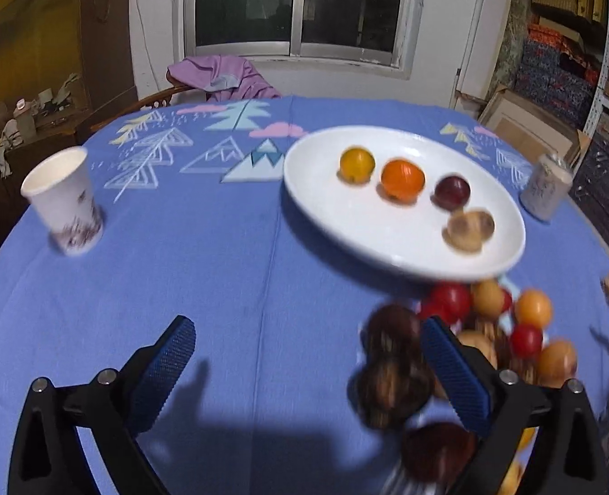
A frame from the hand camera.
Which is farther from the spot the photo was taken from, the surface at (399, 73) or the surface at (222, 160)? The surface at (399, 73)
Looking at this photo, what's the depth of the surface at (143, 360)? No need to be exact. 7 centimeters
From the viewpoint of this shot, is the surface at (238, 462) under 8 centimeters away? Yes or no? No
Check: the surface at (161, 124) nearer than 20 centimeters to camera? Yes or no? No
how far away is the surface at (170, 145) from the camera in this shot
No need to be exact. 35 centimeters
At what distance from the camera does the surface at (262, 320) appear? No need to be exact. 18 centimeters
